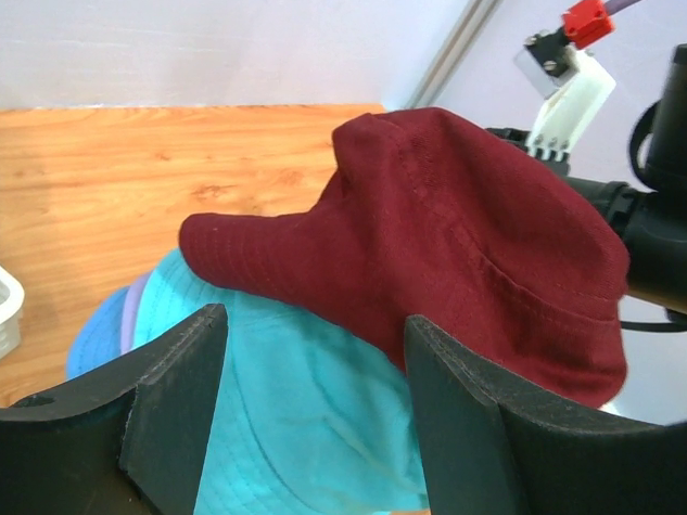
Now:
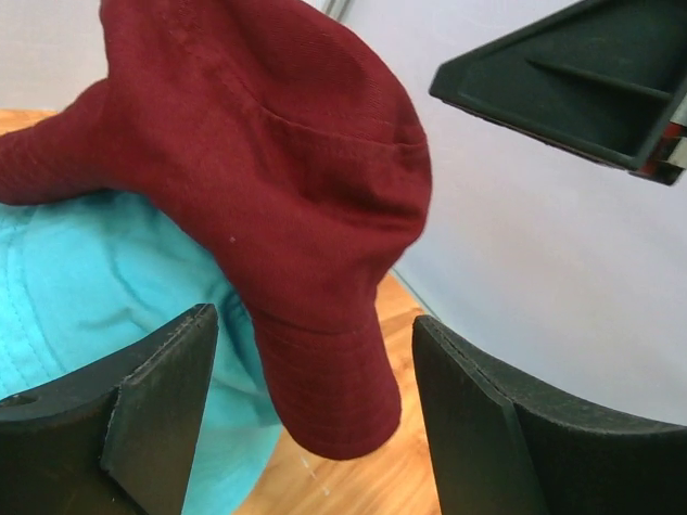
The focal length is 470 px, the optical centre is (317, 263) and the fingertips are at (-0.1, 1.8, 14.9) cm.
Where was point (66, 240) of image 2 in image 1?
[270, 337]
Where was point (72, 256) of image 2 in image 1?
[275, 355]
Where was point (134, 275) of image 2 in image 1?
[330, 383]
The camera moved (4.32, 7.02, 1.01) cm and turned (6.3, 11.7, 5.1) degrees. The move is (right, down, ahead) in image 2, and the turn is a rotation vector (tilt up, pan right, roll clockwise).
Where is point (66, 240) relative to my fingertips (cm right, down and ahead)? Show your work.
In image 1: (270, 337)
Lens distortion: small
Corrected for the turn = (270, 337) rotated by (-6.3, -11.7, -5.1) degrees = (177, 404)
Disparity in y = 404 - 240 = 164 px
Pixels from centre = 404 - 263 = 141 px
Depth = (focal length · move down - pixels from centre · move ahead) / disparity = (470 · 7.02 - 141 · 1.01) / 164 = (3299.4 - 142.41) / 164 = 3156.99 / 164 = 19.2 cm
Right of the camera = (x - centre x) · depth / focal length = (66 - 317) · 19.2 / 470 = -10.3 cm
Down from the camera = (y - centre y) · depth / focal length = (240 - 263) · 19.2 / 470 = -0.9 cm
From the fingertips = (right, down, depth) - fingertips = (-10.3, -0.9, 19.2) - (-0.1, 1.8, 14.9) = (-10.2, -2.7, 4.3) cm
Would closing now pinch that exact spot? no
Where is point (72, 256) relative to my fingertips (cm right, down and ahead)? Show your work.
In image 1: (275, 355)
Lens distortion: small
Corrected for the turn = (275, 355) rotated by (-6.3, -11.7, -5.1) degrees = (184, 423)
Disparity in y = 423 - 256 = 167 px
Pixels from centre = 423 - 263 = 160 px
Depth = (focal length · move down - pixels from centre · move ahead) / disparity = (470 · 7.02 - 160 · 1.01) / 167 = (3299.4 - 161.6) / 167 = 3137.8 / 167 = 18.8 cm
Right of the camera = (x - centre x) · depth / focal length = (72 - 317) · 18.8 / 470 = -9.8 cm
Down from the camera = (y - centre y) · depth / focal length = (256 - 263) · 18.8 / 470 = -0.3 cm
From the fingertips = (right, down, depth) - fingertips = (-9.8, -0.3, 18.8) - (-0.1, 1.8, 14.9) = (-9.7, -2.1, 3.9) cm
Would closing now pinch that exact spot? no
